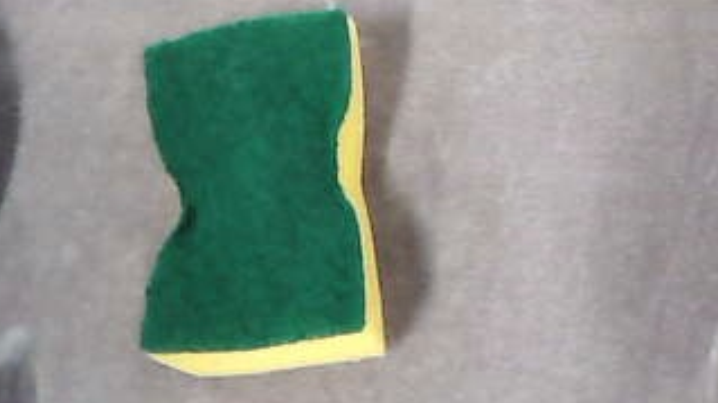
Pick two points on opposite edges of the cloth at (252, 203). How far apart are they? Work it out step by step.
Physical span ≈ 10.3 cm
Endpoints: (237, 22), (266, 372)
Span in the image = √((266 - 237)² + (372 - 22)²) = 351 px
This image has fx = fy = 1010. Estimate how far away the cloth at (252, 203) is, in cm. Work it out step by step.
Depth = focal length · physical span / span in the image = 1010 · 10.3 / 351 = 29.6 cm
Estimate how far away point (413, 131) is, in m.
0.32
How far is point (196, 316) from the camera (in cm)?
28.0
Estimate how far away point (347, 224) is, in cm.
28.1
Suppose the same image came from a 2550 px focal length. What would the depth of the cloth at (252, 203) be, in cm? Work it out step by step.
Depth = focal length · physical span / span in the image = 2550 · 10.3 / 351 = 74.8 cm
